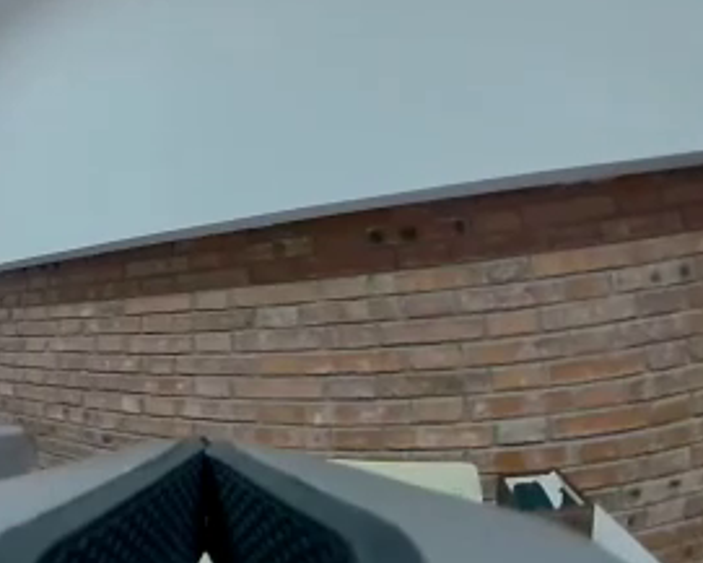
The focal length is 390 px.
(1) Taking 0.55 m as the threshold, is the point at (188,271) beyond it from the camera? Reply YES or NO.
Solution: YES.
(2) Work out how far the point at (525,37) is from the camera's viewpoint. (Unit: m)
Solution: 0.823
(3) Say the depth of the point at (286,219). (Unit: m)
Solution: 0.891
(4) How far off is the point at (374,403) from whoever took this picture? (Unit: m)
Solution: 0.901
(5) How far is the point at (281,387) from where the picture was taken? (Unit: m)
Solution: 0.933
